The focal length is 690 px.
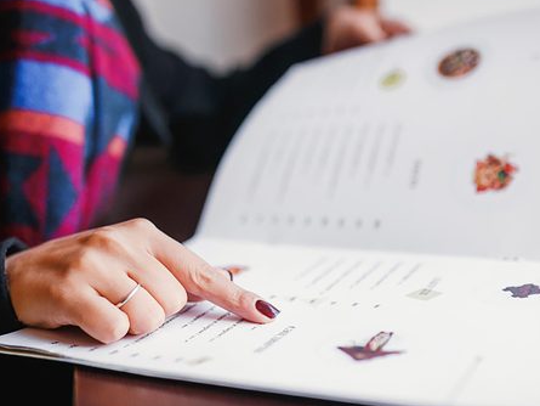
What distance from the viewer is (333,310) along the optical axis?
0.38 metres

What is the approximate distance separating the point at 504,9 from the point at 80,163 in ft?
1.73

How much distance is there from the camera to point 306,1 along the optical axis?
45.3 inches

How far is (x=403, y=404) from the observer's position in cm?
27

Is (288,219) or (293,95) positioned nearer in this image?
(288,219)

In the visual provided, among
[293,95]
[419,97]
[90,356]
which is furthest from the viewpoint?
[293,95]

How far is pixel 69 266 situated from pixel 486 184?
0.29 metres

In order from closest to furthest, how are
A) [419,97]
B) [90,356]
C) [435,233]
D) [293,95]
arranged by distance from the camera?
[90,356], [435,233], [419,97], [293,95]

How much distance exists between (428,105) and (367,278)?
197 mm

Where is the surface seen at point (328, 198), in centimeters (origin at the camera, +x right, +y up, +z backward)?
(5, 0, -56)

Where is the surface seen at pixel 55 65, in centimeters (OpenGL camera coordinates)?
(-22, 14, -72)

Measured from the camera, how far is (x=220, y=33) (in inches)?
45.7

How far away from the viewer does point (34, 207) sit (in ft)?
2.23

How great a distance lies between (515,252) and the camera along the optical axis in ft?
1.45

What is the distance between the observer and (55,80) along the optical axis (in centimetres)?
71

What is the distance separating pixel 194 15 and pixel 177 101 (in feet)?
0.82

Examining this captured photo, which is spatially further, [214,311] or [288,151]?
[288,151]

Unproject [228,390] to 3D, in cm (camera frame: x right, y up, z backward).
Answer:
(-2, -9, -31)

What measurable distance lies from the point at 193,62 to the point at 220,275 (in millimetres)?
695

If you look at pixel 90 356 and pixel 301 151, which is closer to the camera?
pixel 90 356

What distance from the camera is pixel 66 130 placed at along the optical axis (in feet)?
2.31

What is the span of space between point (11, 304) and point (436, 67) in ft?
1.30

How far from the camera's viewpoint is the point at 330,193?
0.56 m
